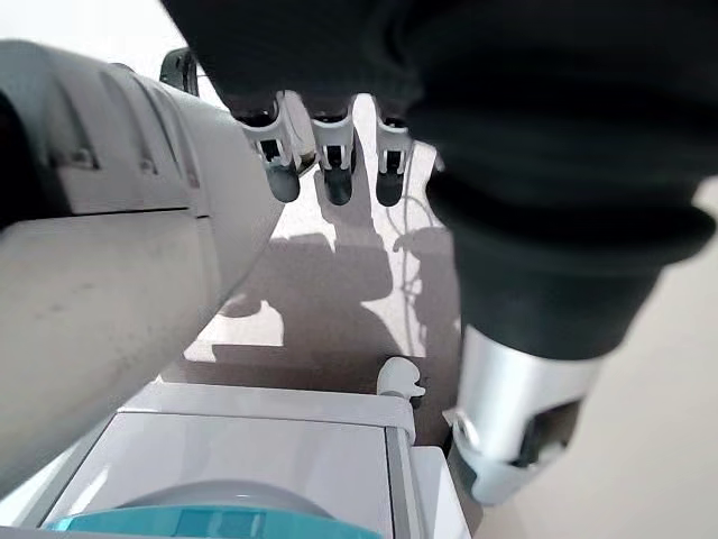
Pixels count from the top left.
Input: From the camera's point of view, is the surface at column 604, row 366 more than 0.3 m away? Answer yes or no.
Output: Yes.
Input: From the camera's point of view, is the surface at column 582, row 428 more than 0.24 m away? Answer yes or no.
Output: Yes.
Input: From the camera's point of view, is the surface at column 456, row 363 more than 2 m away? Answer yes or no.
Output: No.
Input: From the camera's point of view, is the surface at column 375, row 371 more than 1 m away? Answer yes or no.
Output: No.
Input: From the camera's point of view, is the surface at column 415, row 375 more than 2 m away? Answer yes or no.
Output: No.
Input: Distance from the surface at column 415, row 375 to the surface at column 456, row 363 (metres)? No need to be exact.
Output: 0.10 m.
Input: Between the surface at column 582, row 428 and the surface at column 375, row 371, how far is it (metres)? No need to be exact.
Output: 0.41 m.
